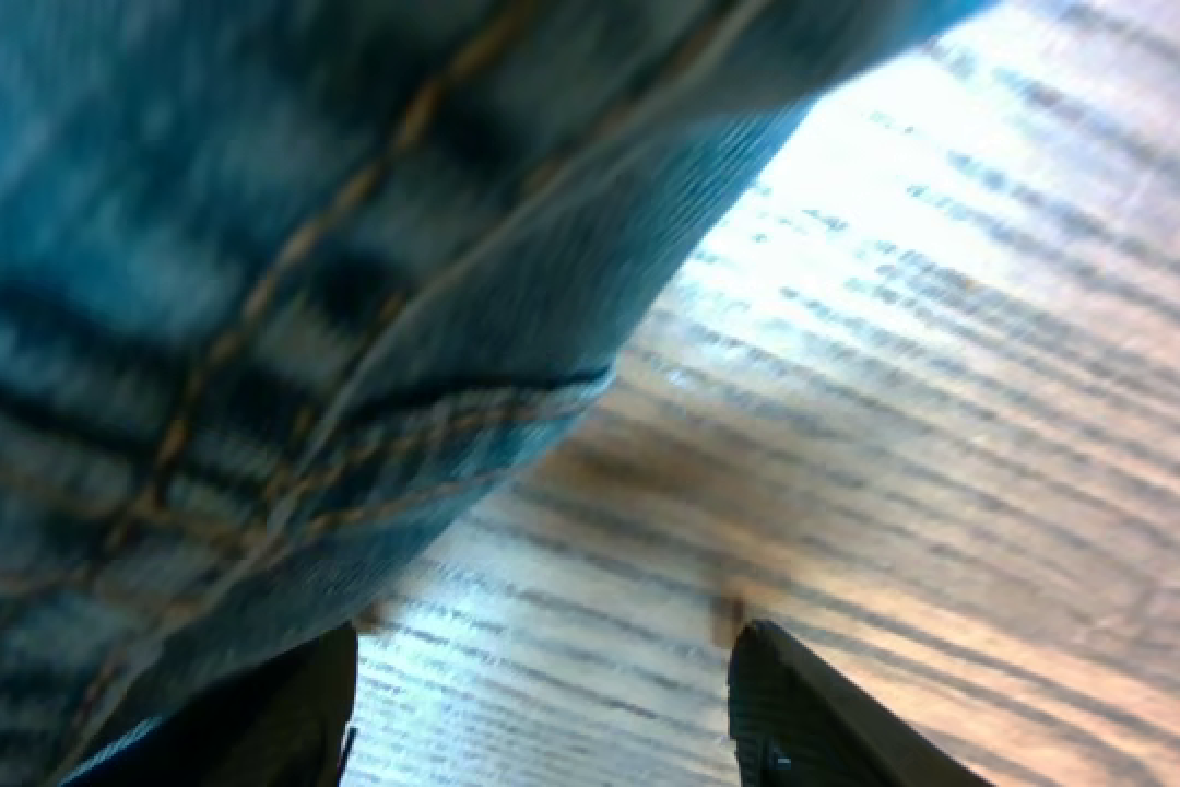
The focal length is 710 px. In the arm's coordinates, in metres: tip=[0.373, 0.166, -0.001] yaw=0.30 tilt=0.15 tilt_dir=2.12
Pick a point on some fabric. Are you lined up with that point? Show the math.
Fabric: at (272, 239)
Where the gripper would land: (542, 617)
Gap right in the picture: about -0.027 m
Gap up in the picture: about 0.053 m
Picture right, in the arm's axes = (cos(yaw), sin(yaw)) = (cos(0.30), sin(0.30)) = (0.955, 0.296)
Picture up, in the arm's axes = (-sin(yaw), cos(yaw)) = (-0.296, 0.955)
Move = gap right * picture right + gap up * picture up = -0.027 * (0.955, 0.296) + 0.053 * (-0.296, 0.955) = (-0.041, 0.043) m
Goal = tip + move = (0.373, 0.166) + (-0.041, 0.043) = (0.332, 0.209) m
Distance to move = sqrt((-0.041)^2 + 0.043^2) = 0.059 m
Lined up (within 0.02 m)? 0.059 >= 0.02, so no
